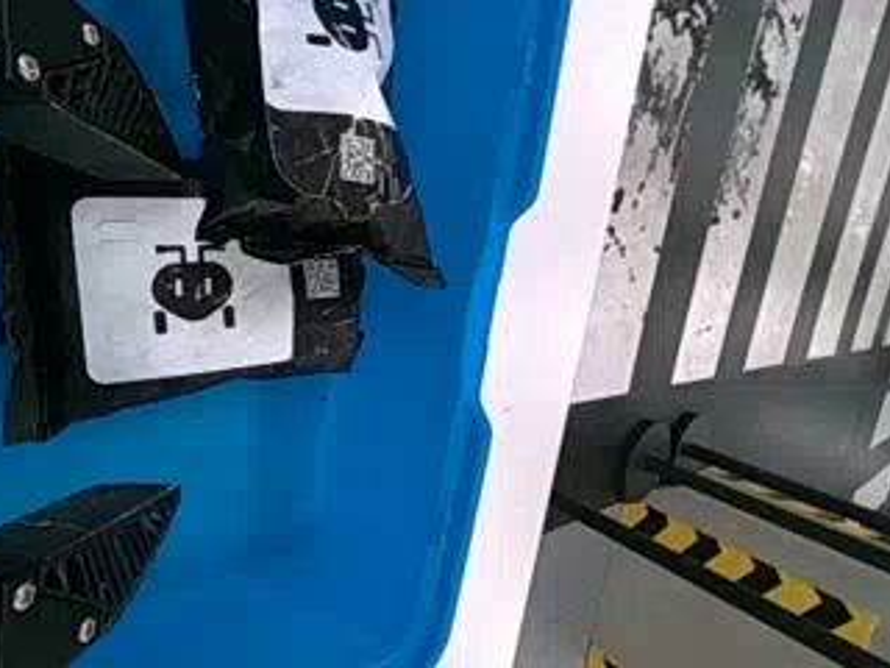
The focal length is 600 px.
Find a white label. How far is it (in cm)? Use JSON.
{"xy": [201, 335], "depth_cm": 20.1}
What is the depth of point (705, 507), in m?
2.311
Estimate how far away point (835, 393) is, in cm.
402.2
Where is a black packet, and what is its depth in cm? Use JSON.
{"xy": [29, 190], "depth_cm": 17.2}
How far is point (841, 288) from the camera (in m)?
3.497
